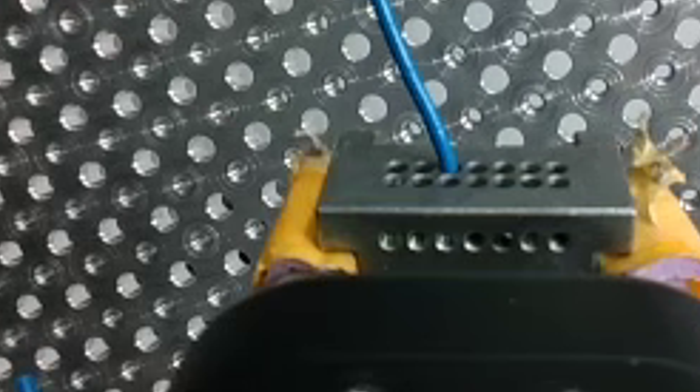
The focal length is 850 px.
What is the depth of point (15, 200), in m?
0.295
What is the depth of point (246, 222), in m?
0.285
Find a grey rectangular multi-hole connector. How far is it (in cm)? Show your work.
Pixel: (530, 211)
Endpoints: (322, 204), (633, 204)
Size in the image = 633 - 322 = 311 px
True size ≈ 4.2 cm
Depth = focal length · true size / size in the image = 850 · 4.2 / 311 = 11.5 cm
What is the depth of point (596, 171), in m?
0.122
